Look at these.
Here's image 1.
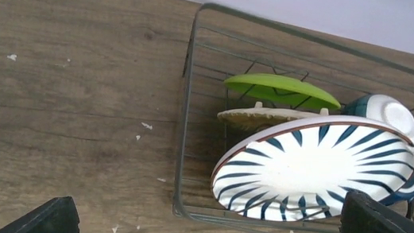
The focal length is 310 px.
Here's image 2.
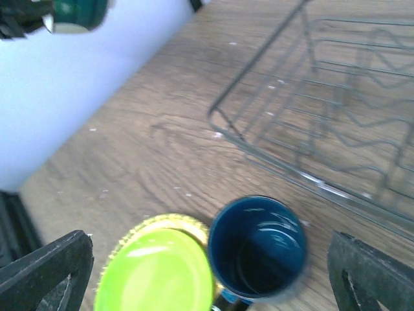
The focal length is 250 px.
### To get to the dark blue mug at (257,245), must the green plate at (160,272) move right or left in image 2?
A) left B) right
B

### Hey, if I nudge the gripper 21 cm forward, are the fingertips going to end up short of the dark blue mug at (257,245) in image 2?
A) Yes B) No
B

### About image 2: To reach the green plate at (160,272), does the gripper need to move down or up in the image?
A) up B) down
B

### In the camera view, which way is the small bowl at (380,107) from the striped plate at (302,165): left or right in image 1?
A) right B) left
A

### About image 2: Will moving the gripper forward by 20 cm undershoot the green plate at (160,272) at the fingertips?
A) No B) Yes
A

